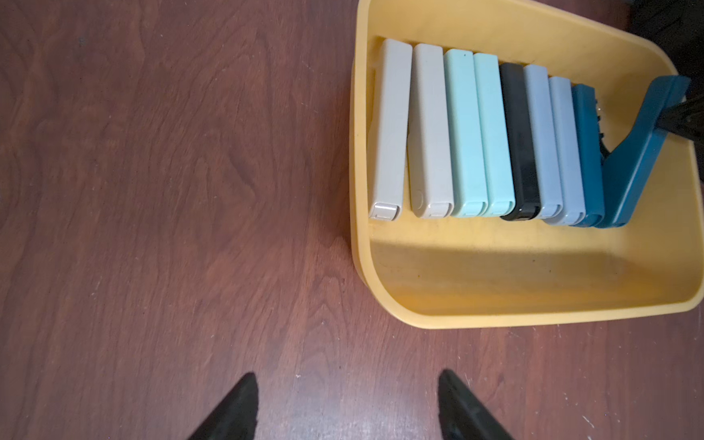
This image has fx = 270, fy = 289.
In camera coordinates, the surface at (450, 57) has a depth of 24.7 cm.
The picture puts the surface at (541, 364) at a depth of 27.3 cm.
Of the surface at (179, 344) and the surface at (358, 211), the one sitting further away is the surface at (179, 344).
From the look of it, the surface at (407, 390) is 23.5 cm from the camera.
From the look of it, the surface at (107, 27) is 20.7 cm from the camera.
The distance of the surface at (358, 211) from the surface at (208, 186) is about 12.8 cm.
